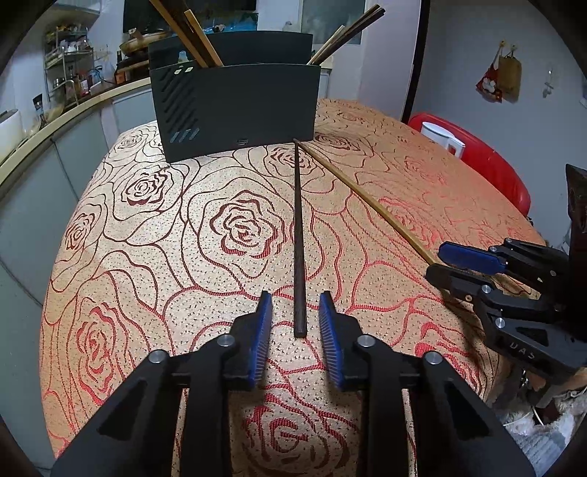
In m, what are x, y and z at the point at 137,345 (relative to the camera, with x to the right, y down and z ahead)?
(-0.094, 0.061, 0.102)

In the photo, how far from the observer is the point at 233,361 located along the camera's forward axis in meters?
0.069

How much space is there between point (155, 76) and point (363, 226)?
0.894 ft

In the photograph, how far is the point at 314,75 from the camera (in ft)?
0.751

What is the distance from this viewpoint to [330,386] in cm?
9.9

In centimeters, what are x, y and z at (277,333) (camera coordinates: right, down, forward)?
(-0.9, 5.0, 12.0)

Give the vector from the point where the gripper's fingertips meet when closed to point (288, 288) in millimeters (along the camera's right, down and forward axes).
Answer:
(-3, -7, 9)

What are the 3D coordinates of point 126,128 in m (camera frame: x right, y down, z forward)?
(-0.822, -0.567, 0.777)

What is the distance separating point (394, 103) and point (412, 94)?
4.332 ft

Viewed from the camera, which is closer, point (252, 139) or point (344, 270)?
point (344, 270)

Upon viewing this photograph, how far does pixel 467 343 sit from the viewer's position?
0.111 m

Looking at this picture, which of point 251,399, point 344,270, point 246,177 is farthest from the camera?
point 246,177

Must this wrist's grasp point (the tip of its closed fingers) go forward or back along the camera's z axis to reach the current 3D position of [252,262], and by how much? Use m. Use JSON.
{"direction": "forward", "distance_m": 0.021}

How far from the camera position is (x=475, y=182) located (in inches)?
11.39

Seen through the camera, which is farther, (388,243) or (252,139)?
(252,139)

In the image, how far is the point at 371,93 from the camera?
2.746 ft

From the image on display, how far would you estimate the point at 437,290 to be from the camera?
0.467ft

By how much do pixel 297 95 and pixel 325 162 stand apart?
0.332ft

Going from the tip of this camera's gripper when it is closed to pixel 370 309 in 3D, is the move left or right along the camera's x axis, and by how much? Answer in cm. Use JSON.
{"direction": "right", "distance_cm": 4.9}

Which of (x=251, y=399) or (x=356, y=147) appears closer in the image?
(x=251, y=399)

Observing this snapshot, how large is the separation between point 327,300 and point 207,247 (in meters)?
0.095

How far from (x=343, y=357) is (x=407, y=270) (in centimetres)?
10.7

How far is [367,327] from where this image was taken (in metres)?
0.124

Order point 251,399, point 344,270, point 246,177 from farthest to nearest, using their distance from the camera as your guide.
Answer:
point 246,177
point 344,270
point 251,399

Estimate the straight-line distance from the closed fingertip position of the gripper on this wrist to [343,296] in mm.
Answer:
33

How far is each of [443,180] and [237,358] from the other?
33.7 centimetres

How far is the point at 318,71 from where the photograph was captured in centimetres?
22.6
